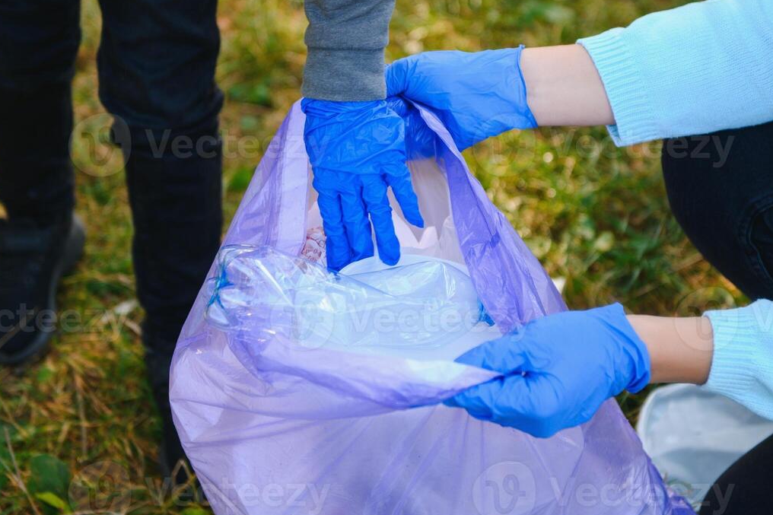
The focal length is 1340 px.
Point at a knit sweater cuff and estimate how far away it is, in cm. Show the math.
Location: (622, 87)
Edges: (602, 33), (641, 141)
Size in pixels = √((641 − 602)² + (141 − 33)²) = 115 px
Physical size ≈ 10.9 cm
Distance from the camera = focal length × physical size ÷ size in pixels = 1340 × 10.9 ÷ 115 = 127.0 cm
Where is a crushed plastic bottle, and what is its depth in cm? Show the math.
Location: (344, 300)
Edges: (214, 293), (482, 309)
Size in pixels = √((482 − 214)² + (309 − 293)²) = 268 px
Physical size ≈ 22.3 cm
Distance from the camera = focal length × physical size ÷ size in pixels = 1340 × 22.3 ÷ 268 = 111.5 cm
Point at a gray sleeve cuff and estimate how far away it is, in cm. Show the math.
Location: (345, 75)
Edges: (304, 74), (383, 75)
Size in pixels = √((383 − 304)² + (75 − 74)²) = 79 px
Physical size ≈ 6.8 cm
Distance from the camera = focal length × physical size ÷ size in pixels = 1340 × 6.8 ÷ 79 = 115.3 cm
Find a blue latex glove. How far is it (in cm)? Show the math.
Location: (558, 371)
Edges: (450, 405), (643, 342)
Size in pixels = √((643 − 450)² + (405 − 342)²) = 203 px
Physical size ≈ 15.8 cm
Distance from the camera = focal length × physical size ÷ size in pixels = 1340 × 15.8 ÷ 203 = 104.3 cm
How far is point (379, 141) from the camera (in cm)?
117.0
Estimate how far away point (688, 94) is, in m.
1.263
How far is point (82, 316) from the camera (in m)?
1.615
